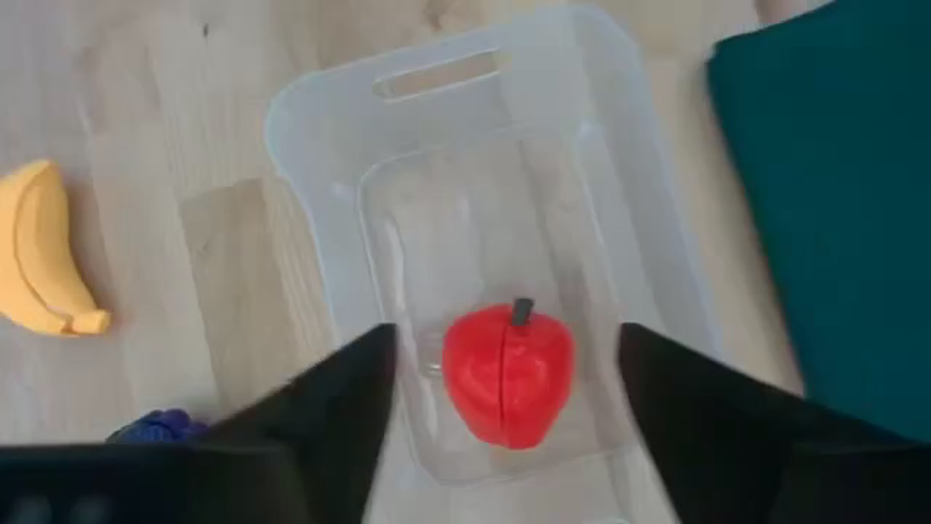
- To put the red fruit @ [505, 342] on the opposite side of the banana in the camera's view, should it be moved right or left?
- left
- Would pushing the banana to the left, as seen from the camera, move it toward the red fruit @ [505, 342]?
- no
